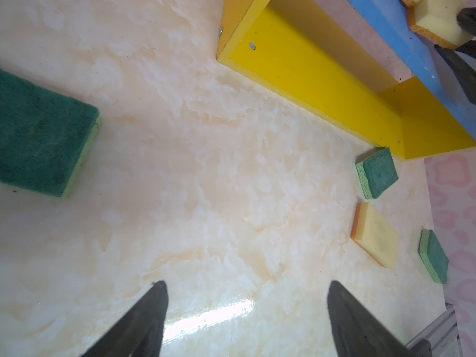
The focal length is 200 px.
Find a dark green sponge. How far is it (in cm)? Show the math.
Position in the image: (433, 255)
Endpoints: (421, 233), (446, 281)
Size in pixels = sqrt((446 - 421)^2 + (281 - 233)^2) = 54 px
Real size ≈ 13.0 cm
Distance = focal length * real size / size in pixels = 200 * 13.0 / 54 = 48.1 cm
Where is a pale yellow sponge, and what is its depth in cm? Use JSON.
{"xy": [373, 234], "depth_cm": 35.0}
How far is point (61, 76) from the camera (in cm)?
16.7
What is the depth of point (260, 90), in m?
0.28
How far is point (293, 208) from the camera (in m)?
0.29
